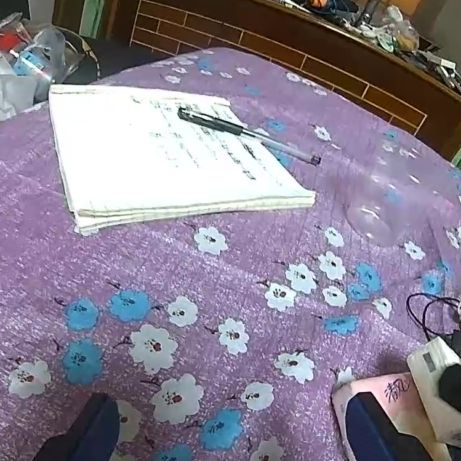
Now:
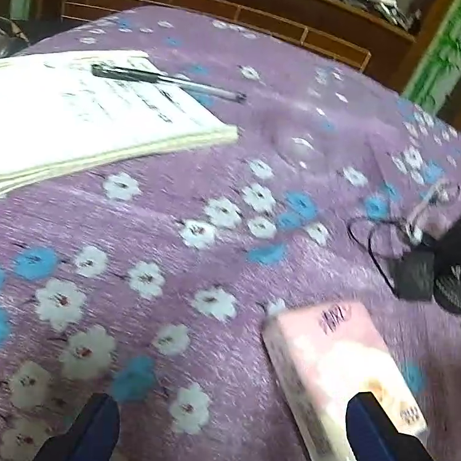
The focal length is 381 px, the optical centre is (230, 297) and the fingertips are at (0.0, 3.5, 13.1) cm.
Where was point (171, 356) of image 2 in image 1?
[257, 410]
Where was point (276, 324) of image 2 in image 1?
[345, 389]
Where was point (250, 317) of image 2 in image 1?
[324, 382]
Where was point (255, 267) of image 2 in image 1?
[330, 335]
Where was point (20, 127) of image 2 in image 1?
[113, 163]
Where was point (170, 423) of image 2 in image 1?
out of view
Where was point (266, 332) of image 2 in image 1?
[336, 396]
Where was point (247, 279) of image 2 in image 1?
[323, 346]
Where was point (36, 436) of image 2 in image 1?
out of view
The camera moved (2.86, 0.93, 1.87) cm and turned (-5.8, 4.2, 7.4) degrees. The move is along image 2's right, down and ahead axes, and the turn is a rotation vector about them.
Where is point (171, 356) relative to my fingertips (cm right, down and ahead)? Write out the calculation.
In image 1: (257, 410)
Lens distortion: small
Without the rotation = (257, 410) rotated by (5.8, -4.2, -7.4) degrees = (240, 366)
Shift in x = 240 - 171 = 69 px
Pixels from centre = 240 - 230 = 10 px
Depth = (focal length * move right - pixels from centre * move ahead) / shift = (381 * 2.86 - 10 * 1.87) / 69 = (1089.66 - 18.7) / 69 = 1070.96 / 69 = 15.5 cm
Right of the camera = (x - centre x) * depth / focal length = (171 - 230) * 15.5 / 381 = -2.4 cm
Down from the camera = (y - centre y) * depth / focal length = (356 - 297) * 15.5 / 381 = 2.4 cm
Offset = (right, down, depth) - fingertips = (-2.4, 2.4, 15.5) - (0.0, 3.5, 13.1) = (-2.4, -1.1, 2.4) cm
Between the fingers? no
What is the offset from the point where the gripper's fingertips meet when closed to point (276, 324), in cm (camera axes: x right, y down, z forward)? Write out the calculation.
In image 1: (345, 389)
Lens distortion: too large to triangulate
Depth ≈ 16.4 cm
Right of the camera = (x - centre x) * depth / focal length = (276 - 230) * 16.4 / 381 = 2.0 cm
Down from the camera = (y - centre y) * depth / focal length = (324 - 297) * 16.4 / 381 = 1.2 cm
Offset = (right, down, depth) - fingertips = (2.0, 1.2, 16.4) - (0.0, 3.5, 13.1) = (2.0, -2.3, 3.3) cm
Between the fingers? no
